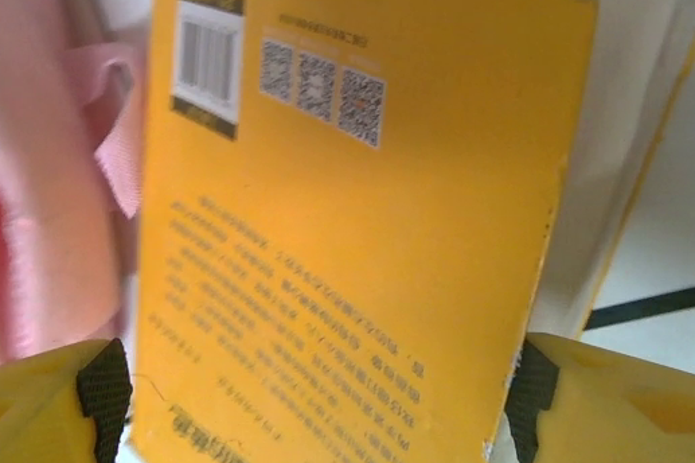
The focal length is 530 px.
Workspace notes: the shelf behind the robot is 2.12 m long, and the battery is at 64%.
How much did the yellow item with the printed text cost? Can't tell from the photo.
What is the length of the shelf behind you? The shelf behind me is 2.12 m long.
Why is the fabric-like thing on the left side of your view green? It isn't green; it's pink.
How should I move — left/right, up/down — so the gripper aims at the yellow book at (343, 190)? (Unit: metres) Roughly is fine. Right 0.01 m and up 0.02 m
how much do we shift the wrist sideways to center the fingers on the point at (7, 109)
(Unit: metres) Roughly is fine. Left 0.11 m
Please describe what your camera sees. A yellow, book-like item with a barcode, square printed codes and lines of dark text fills the middle of the view. Something pink and fabric-like lies on the left, and pale surfaces show on the right. Your two yellow gripper fingers with dark pads reach in from the bottom corners.
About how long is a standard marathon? About 42.2 kilometres.
